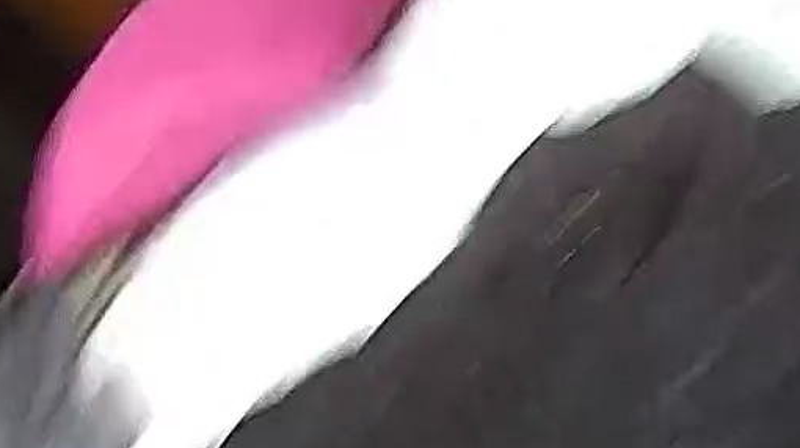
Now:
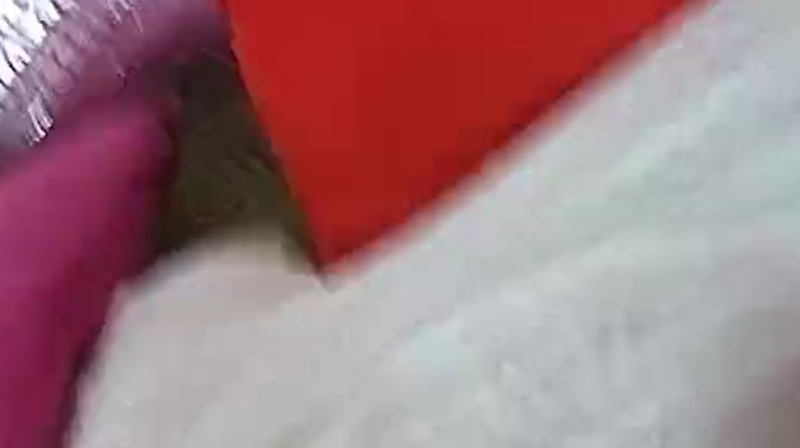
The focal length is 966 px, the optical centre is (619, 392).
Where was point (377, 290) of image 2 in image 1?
out of view
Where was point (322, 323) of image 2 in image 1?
out of view
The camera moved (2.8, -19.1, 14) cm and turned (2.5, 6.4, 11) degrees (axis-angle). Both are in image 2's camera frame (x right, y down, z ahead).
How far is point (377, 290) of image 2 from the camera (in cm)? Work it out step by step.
Match in image 1: out of view, so can't triangulate
Estimated depth ≈ 44.0 cm
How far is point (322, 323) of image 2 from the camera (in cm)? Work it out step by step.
Match in image 1: out of view, so can't triangulate
Estimated depth ≈ 45.8 cm
